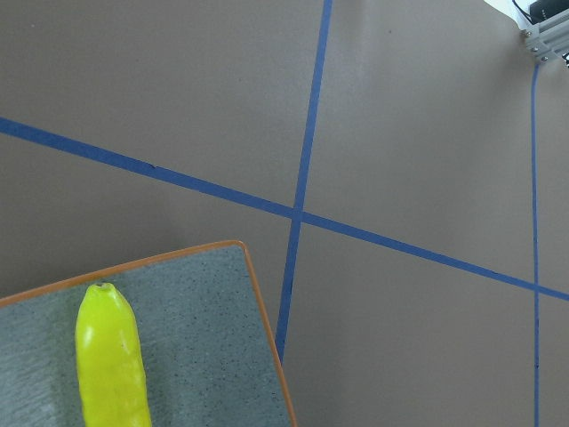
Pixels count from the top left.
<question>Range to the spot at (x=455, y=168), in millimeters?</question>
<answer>approx. 515mm</answer>
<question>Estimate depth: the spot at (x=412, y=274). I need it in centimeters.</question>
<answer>approx. 44.9cm</answer>
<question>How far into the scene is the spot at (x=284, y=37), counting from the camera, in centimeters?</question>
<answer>approx. 40.1cm</answer>
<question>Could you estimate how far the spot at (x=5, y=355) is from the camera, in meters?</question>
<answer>approx. 0.216m</answer>
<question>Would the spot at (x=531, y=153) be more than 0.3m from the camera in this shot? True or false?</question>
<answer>true</answer>
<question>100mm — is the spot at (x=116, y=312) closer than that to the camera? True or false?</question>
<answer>false</answer>
